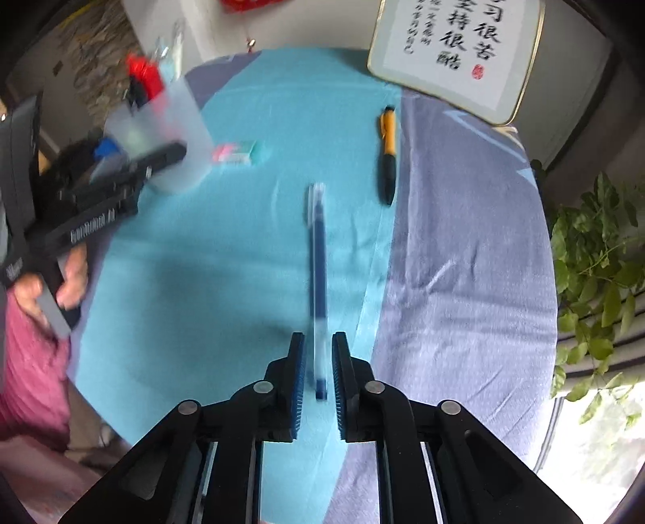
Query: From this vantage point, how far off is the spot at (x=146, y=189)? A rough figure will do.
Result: Around 203mm.
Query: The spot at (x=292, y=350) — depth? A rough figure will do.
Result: Around 103mm.
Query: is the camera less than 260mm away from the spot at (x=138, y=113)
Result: Yes.
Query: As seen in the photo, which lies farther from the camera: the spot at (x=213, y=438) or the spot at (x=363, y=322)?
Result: The spot at (x=363, y=322).
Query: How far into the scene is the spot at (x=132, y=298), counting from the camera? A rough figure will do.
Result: Around 160mm.
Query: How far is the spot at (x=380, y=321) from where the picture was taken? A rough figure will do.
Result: Around 141mm.
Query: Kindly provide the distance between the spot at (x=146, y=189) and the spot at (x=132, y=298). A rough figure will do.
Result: Around 121mm.
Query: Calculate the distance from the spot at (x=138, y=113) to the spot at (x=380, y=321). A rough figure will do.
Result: Around 216mm.
